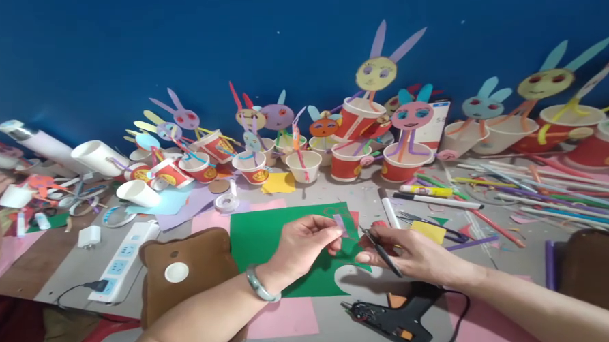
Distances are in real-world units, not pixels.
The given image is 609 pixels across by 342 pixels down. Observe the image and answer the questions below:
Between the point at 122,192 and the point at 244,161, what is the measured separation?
0.961ft

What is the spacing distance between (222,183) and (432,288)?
1.504 ft

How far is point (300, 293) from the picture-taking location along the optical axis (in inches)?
12.17

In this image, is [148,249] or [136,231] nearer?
[148,249]

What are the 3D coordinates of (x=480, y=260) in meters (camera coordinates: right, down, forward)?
(0.254, 0.177, 0.352)

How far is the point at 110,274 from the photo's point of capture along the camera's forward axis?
1.030 feet

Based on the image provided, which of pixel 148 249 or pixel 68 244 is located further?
pixel 68 244

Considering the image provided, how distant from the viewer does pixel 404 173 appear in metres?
0.436

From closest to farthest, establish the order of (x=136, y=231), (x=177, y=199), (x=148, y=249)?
(x=148, y=249) < (x=136, y=231) < (x=177, y=199)

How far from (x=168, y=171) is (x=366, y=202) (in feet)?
1.420

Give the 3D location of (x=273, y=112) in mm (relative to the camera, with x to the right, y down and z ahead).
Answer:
(-62, -143, 427)

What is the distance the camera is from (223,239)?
0.356 meters

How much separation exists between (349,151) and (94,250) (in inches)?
24.84

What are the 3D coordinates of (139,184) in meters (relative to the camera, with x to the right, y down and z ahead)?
(-0.372, 0.036, 0.433)

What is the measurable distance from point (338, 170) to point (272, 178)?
15.0cm

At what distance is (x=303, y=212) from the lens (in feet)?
1.399

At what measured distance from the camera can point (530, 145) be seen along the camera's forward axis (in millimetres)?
500

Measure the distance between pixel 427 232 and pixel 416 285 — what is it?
0.356 feet

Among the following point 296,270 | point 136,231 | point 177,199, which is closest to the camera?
point 296,270

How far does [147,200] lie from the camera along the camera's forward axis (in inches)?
17.96

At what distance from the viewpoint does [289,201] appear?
446 mm

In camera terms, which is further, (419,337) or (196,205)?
(196,205)

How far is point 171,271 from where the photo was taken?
0.938 feet
